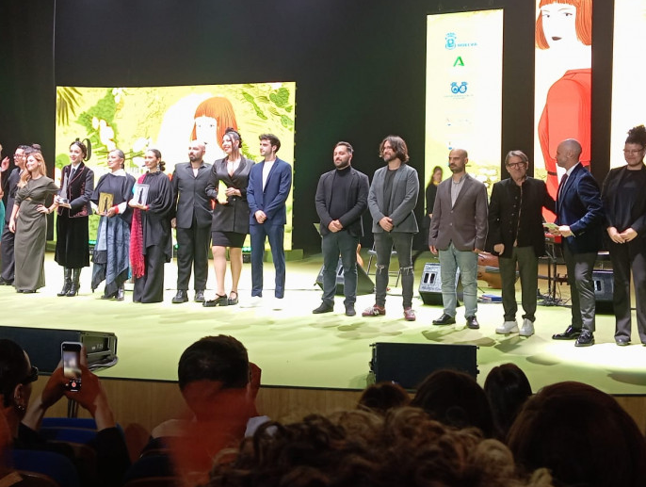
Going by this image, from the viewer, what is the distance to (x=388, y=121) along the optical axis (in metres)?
12.6

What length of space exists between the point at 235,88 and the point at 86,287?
4499mm

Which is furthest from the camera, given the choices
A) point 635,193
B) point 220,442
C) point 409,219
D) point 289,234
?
point 289,234

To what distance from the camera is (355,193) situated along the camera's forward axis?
7959 mm

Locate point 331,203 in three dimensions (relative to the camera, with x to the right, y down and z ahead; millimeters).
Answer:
(71, -359, 7991)

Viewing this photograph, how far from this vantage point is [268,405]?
199 inches

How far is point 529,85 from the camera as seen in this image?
11.4m

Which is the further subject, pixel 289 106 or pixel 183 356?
pixel 289 106

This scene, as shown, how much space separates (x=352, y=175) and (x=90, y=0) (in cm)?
813

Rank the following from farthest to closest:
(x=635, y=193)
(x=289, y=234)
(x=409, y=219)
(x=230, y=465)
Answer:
1. (x=289, y=234)
2. (x=409, y=219)
3. (x=635, y=193)
4. (x=230, y=465)

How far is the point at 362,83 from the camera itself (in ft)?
41.6

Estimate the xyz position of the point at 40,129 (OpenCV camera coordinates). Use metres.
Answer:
(-4.24, -1.70, 13.11)

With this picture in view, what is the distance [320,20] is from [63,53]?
4.59m

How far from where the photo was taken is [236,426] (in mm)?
2661

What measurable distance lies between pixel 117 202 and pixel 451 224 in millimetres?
3515

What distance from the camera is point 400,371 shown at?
4781 millimetres

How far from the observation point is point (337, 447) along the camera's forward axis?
60 centimetres

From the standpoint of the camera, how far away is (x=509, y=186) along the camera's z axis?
7.08 m

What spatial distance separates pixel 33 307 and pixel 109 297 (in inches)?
33.9

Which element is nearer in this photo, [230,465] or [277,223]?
[230,465]

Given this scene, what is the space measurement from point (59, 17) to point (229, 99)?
12.1ft

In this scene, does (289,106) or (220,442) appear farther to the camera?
(289,106)

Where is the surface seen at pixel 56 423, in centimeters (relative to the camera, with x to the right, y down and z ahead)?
(-108, 72, 362)
